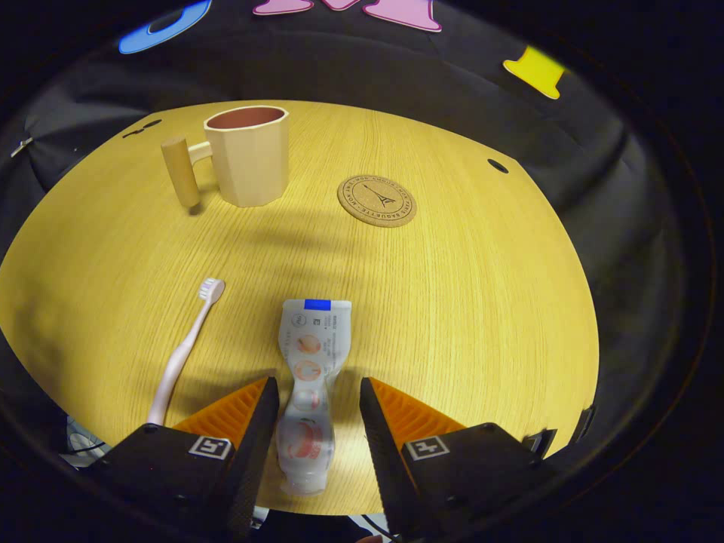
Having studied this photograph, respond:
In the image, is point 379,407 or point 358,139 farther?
point 358,139

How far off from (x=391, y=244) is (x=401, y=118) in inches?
17.54

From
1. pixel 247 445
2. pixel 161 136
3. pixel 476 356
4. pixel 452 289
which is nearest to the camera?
pixel 247 445

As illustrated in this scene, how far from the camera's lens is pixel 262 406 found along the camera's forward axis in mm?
97

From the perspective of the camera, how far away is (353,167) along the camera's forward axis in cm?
29.2

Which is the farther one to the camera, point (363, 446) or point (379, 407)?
point (363, 446)

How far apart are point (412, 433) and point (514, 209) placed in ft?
1.305

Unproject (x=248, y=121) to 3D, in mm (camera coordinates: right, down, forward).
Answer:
(-105, -176, 182)

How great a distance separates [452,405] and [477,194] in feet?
1.051

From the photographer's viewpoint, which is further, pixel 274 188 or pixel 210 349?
pixel 274 188

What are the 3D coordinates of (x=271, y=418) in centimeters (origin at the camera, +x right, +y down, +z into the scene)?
(-4.7, 9.5, 10.7)

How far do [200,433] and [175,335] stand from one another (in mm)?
108

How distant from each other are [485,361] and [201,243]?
0.284m

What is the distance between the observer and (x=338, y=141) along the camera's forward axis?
0.331 meters

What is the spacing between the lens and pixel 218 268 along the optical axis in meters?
0.176

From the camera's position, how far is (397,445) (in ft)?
0.238

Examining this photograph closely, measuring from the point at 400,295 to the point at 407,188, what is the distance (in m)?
0.170

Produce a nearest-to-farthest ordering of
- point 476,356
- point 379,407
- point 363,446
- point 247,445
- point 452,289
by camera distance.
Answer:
point 247,445, point 379,407, point 363,446, point 476,356, point 452,289

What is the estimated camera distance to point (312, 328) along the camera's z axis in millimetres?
148

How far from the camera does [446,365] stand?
174mm

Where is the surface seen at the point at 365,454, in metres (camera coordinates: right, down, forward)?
(0.010, 0.143, 0.124)

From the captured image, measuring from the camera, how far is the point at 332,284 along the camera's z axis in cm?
19.2

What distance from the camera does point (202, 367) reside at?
0.132 metres
